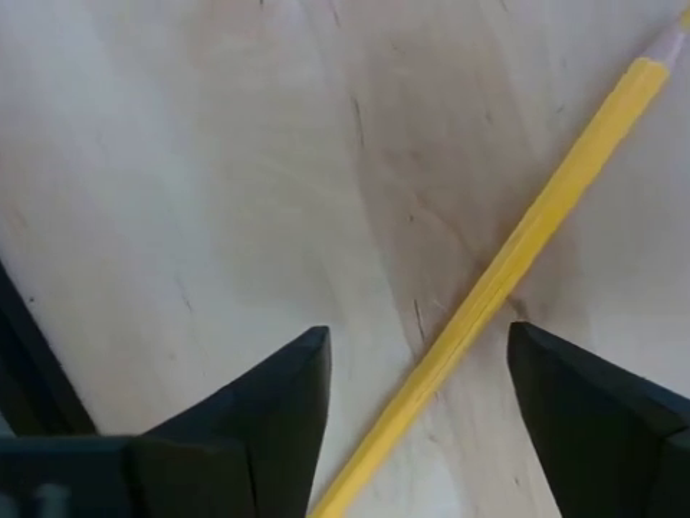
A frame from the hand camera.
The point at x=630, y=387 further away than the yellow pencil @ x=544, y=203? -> no
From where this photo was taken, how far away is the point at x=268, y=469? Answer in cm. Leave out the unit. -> 6.5
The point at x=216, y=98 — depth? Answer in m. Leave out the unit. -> 0.106
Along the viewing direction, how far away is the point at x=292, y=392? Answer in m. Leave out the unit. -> 0.075
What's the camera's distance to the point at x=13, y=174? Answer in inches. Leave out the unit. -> 4.7
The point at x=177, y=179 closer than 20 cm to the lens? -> yes
